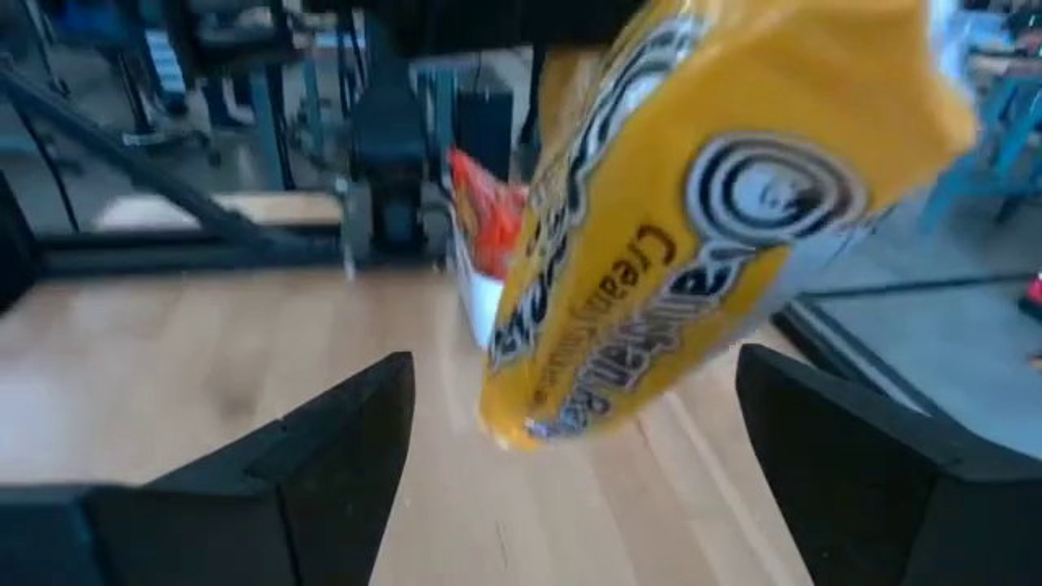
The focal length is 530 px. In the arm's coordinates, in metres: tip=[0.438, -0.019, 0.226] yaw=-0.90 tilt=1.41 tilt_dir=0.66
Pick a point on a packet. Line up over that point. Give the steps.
Packet: pixel (715, 212)
Going straight down, the gripper lands at: (572, 384)
Gap right in the image: about 0.012 m
Gap up in the image: about -0.020 m, after correcting for the viewing angle (in raw pixels, the point is above the landing spot)
Image right, in the arm's axes = (cos(yaw), sin(yaw)) = (cos(-0.90), sin(-0.90)) = (0.622, -0.783)
Image up, in the arm's axes = (-sin(yaw), cos(yaw)) = (0.783, 0.622)
Move = gap right * image right + gap up * image up = 0.012 * (0.622, -0.783) + (-0.020) * (0.783, 0.622) = (-0.008, -0.022) m
Target = tip + move = (0.438, -0.019) + (-0.008, -0.022) = (0.430, -0.041) m
Distance to move = sqrt((-0.008)^2 + (-0.022)^2) = 0.023 m
Lined up to begin with (within 0.02 m)? 0.023 >= 0.02, so no
